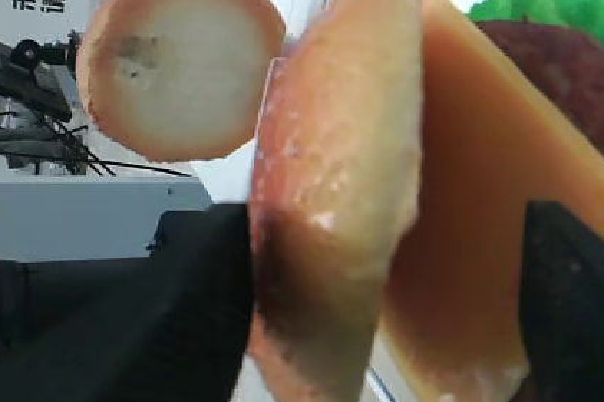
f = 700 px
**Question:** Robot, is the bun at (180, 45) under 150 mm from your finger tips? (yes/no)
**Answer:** No

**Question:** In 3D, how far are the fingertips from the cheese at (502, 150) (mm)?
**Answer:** 27 mm

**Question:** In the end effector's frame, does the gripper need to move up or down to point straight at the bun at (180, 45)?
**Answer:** Down

